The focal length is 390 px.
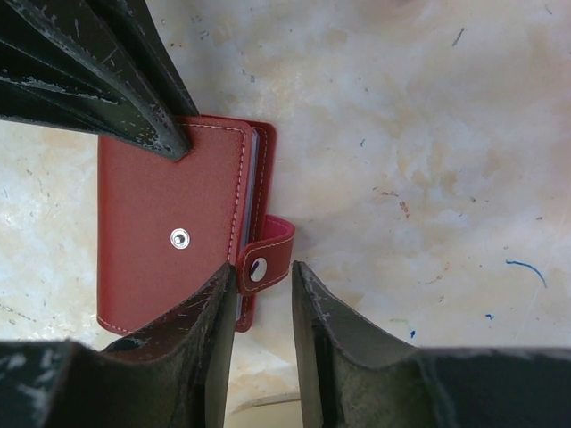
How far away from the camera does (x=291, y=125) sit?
0.563 ft

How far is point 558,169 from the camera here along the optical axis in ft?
0.532

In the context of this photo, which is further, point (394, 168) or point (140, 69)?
point (394, 168)

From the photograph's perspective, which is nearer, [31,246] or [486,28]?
[486,28]

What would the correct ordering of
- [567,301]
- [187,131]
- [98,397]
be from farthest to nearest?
1. [567,301]
2. [187,131]
3. [98,397]

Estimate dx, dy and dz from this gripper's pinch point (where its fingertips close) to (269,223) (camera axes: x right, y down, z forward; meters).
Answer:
(0.001, -0.017, 0.031)

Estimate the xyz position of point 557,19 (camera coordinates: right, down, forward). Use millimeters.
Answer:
(104, -75, 150)

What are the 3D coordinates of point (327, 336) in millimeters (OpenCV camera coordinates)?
(9, 25, 80)

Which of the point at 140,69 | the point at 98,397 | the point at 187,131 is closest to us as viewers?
the point at 98,397

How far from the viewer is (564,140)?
15.9 centimetres

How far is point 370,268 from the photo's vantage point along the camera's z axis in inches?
7.19

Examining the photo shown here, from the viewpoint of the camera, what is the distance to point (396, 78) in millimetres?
162

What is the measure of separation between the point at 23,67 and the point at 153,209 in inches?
2.82

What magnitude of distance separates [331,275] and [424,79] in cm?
9.5

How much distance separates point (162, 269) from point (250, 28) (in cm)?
11.1

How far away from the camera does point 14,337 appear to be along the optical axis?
221 mm

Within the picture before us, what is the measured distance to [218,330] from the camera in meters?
0.087

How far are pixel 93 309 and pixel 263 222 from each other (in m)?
0.113

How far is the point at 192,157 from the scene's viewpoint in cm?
15.3

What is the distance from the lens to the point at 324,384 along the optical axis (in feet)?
0.204

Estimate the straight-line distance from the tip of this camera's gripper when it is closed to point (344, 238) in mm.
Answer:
49

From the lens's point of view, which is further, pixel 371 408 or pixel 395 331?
pixel 395 331

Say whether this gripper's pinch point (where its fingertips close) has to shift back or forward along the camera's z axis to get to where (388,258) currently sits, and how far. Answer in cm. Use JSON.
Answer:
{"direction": "forward", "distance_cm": 3.2}

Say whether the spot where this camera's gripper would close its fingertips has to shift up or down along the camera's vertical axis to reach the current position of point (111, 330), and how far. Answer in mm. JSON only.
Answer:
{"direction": "down", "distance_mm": 35}

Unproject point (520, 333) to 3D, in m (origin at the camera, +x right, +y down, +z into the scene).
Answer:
(0.109, 0.056, 0.181)

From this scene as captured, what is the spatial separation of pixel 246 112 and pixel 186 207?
0.051 meters

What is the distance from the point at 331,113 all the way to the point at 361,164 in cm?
2.6
